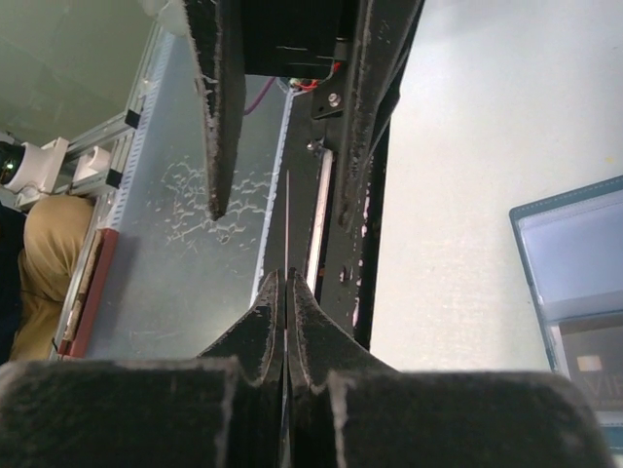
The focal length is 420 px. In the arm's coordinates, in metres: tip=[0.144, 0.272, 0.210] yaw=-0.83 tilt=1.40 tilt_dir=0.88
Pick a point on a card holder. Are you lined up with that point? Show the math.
Card holder: at (620, 244)
Going straight down, the gripper lands at: (463, 360)
Offset right in the picture ≈ 0.107 m
Offset up in the picture ≈ 0.054 m
Picture right, in the arm's axes = (cos(yaw), sin(yaw)) = (cos(-0.83), sin(-0.83)) = (0.675, -0.738)
Picture up, in the arm's axes = (-sin(yaw), cos(yaw)) = (0.738, 0.675)
Move = offset right × picture right + offset up × picture up = 0.107 × (0.675, -0.738) + 0.054 × (0.738, 0.675) = (0.112, -0.043) m
New position = tip + move = (0.144, 0.272) + (0.112, -0.043) = (0.256, 0.229) m
Length of the move = √(0.112² + (-0.043)²) = 0.120 m
Lined up (within 0.02 m)? 0.120 ≥ 0.02, so no
